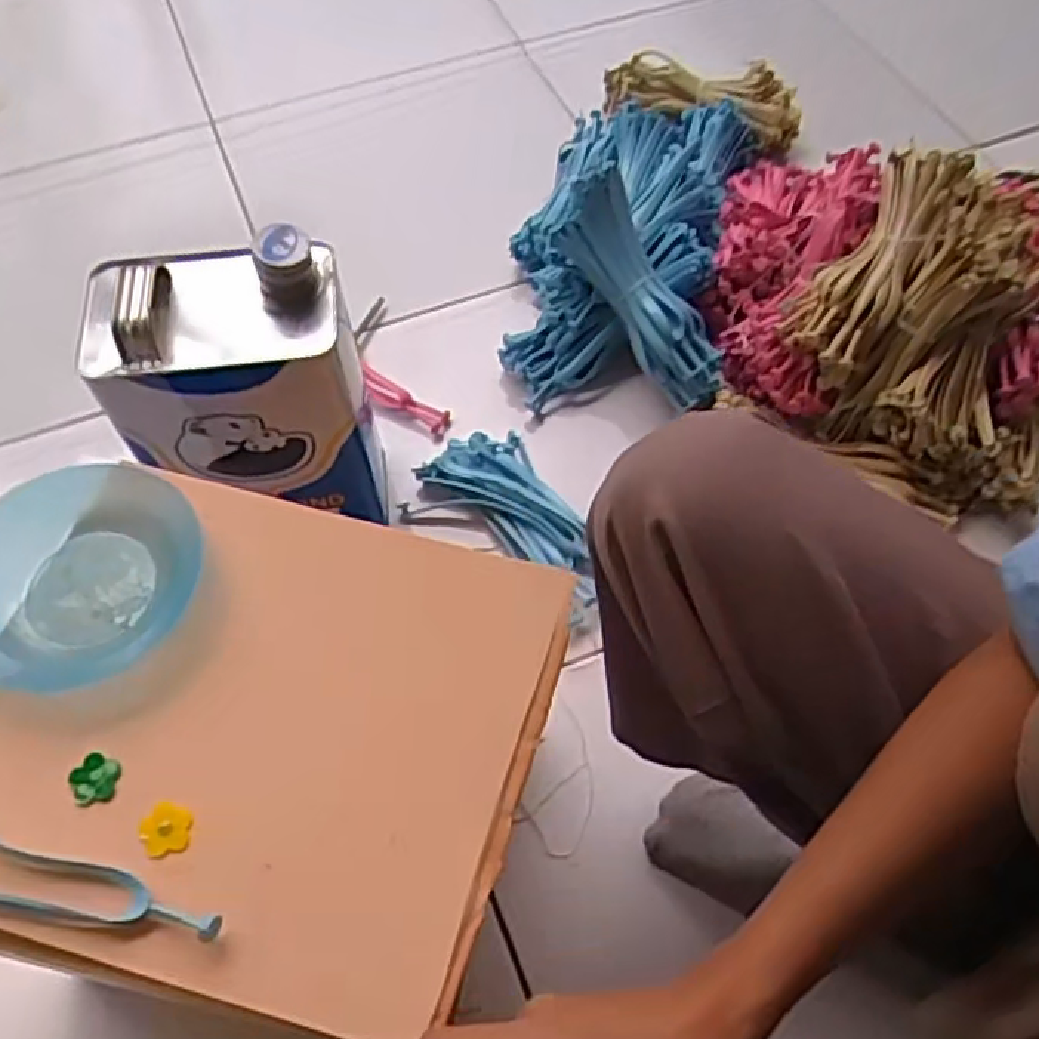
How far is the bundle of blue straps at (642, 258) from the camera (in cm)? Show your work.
Edge pixels: (682, 112), (682, 412)
Physical size ≈ 29.2 cm
Apparent size = 412 - 112 = 300 px
Focal length ≈ 920 px
Depth = focal length × physical size / apparent size = 920 × 29.2 / 300 = 89.5 cm
